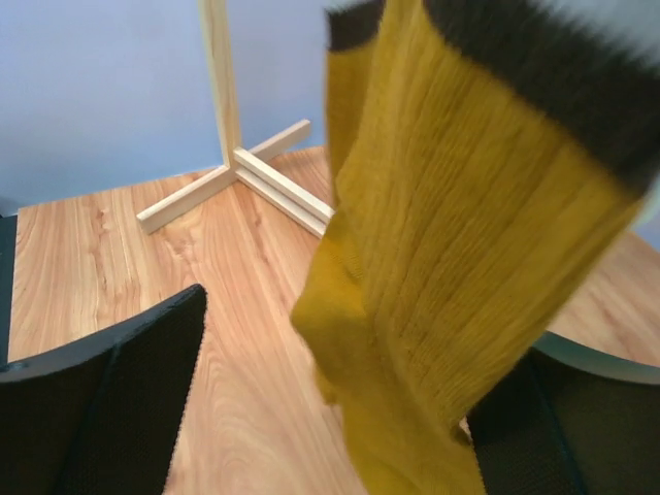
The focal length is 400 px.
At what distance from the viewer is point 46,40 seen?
1.306 ft

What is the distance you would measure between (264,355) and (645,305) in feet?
1.362

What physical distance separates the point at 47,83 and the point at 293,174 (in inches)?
11.41

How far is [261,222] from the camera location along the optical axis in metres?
0.475

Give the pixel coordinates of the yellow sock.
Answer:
(454,279)

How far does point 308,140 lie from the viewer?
585 mm

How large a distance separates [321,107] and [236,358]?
1.255 feet

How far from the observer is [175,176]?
51.6 cm

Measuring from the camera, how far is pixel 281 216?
0.483 m

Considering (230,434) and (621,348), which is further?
(621,348)

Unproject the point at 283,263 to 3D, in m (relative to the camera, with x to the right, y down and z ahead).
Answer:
(-0.046, 0.019, 0.439)

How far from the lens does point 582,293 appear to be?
44.0 centimetres

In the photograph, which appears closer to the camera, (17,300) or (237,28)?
(17,300)

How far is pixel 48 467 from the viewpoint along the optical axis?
6.9 centimetres

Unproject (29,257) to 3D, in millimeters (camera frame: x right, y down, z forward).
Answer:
(-317, 12, 422)

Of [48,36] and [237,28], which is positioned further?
[237,28]

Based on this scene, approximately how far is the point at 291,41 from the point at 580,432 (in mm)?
527

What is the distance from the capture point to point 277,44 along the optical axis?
49.6 centimetres
